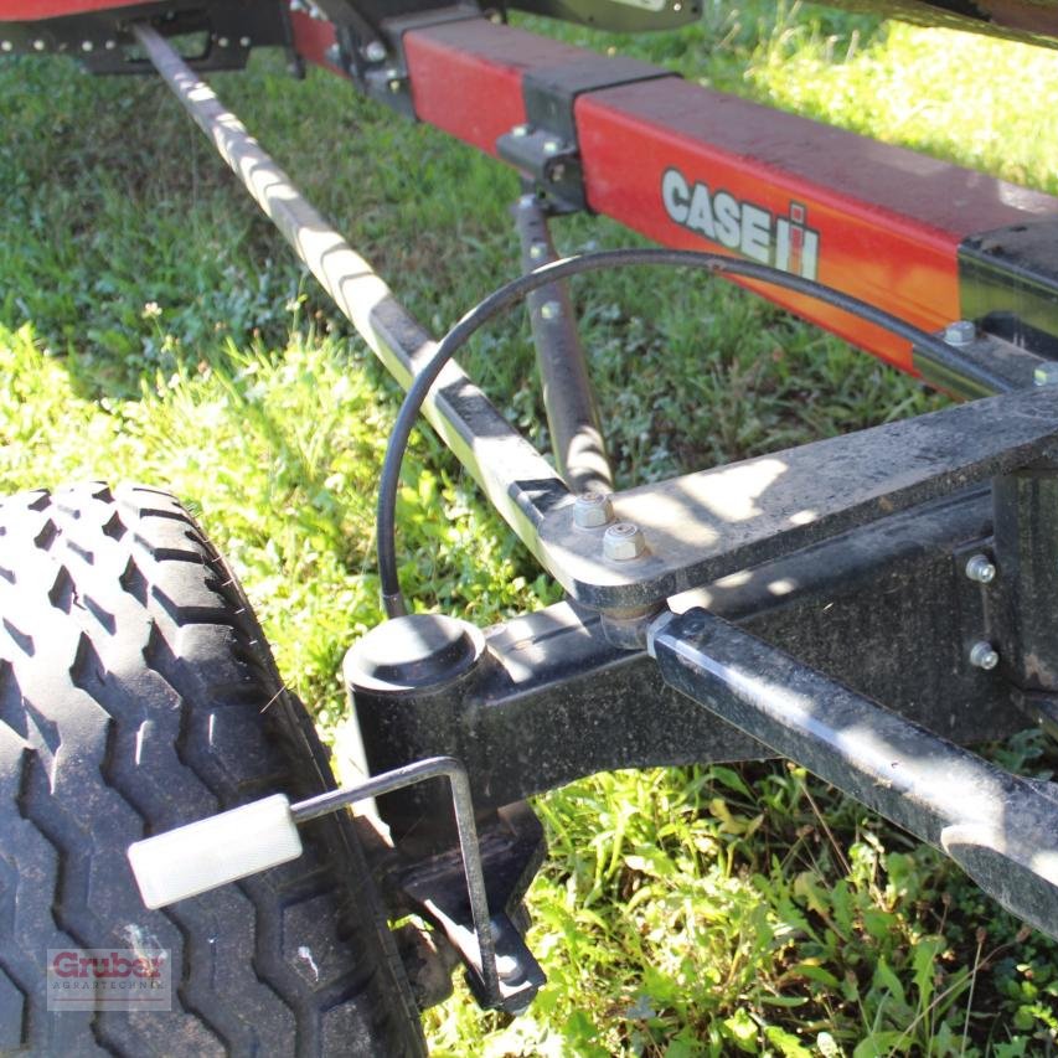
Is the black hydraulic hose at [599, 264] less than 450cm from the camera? yes
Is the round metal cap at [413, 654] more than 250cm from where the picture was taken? no
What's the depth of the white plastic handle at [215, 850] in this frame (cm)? 149.2cm from the camera.
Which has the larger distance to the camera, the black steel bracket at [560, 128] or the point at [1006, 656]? the black steel bracket at [560, 128]
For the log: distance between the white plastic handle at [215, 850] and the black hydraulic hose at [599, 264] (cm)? My estimate is 62.0cm.
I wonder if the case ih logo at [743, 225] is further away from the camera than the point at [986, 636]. yes
